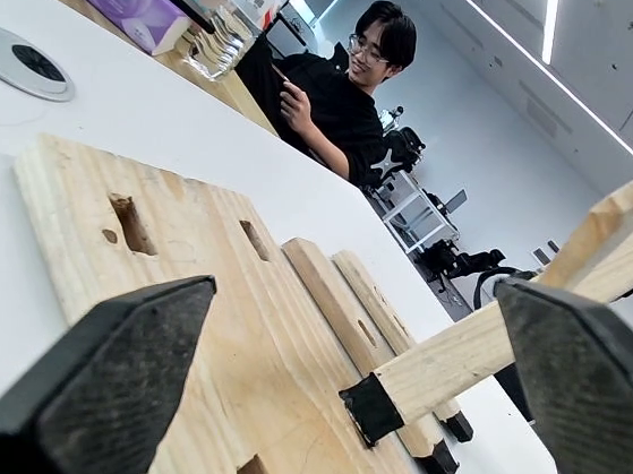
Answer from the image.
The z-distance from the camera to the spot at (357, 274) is 14.7 inches.
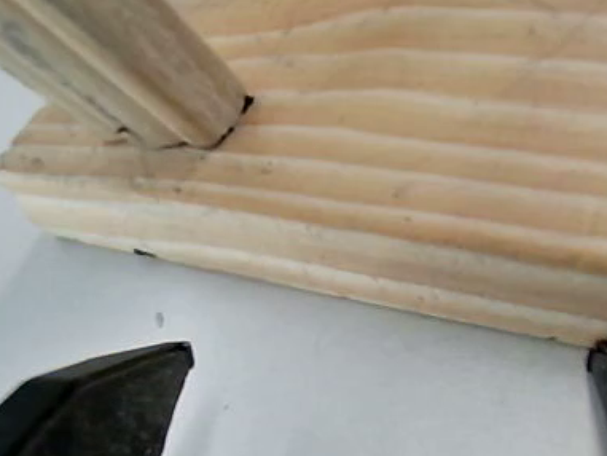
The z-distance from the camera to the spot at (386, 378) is 3.9 inches.
